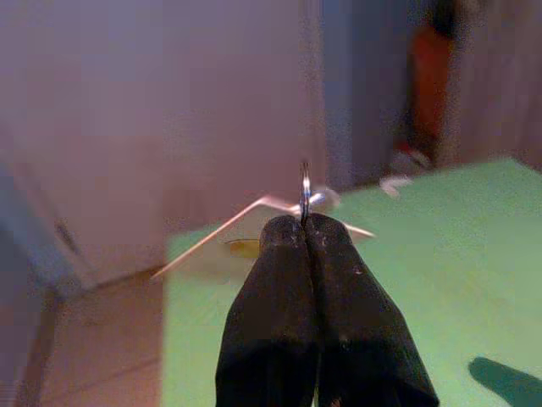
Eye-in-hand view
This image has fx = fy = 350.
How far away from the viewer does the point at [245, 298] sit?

~6.6 cm.

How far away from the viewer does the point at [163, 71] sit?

~89.5 cm.

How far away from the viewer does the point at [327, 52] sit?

~102.4 cm.

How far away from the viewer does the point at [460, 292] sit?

~38.4 cm.

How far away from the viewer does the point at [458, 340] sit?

~33.8 cm.

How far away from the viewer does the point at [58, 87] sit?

~84.1 cm.

